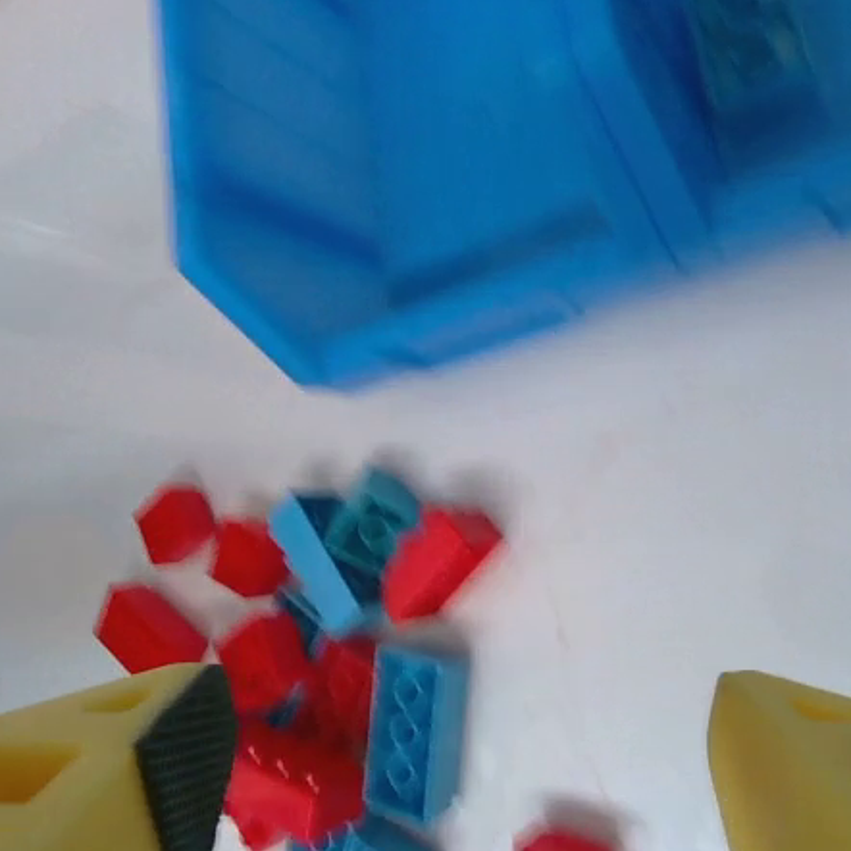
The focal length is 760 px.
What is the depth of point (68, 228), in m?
0.502
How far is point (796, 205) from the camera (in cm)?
21.0
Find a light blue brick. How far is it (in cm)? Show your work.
Position in the image: (343, 593)
Edge pixels: (293, 493), (359, 626)
Size in pixels = √((359 − 293)² + (626 − 493)²) = 148 px
Real size ≈ 6.4 cm
Distance = focal length × real size / size in pixels = 760 × 6.4 / 148 = 32.9 cm
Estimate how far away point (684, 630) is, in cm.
26.9
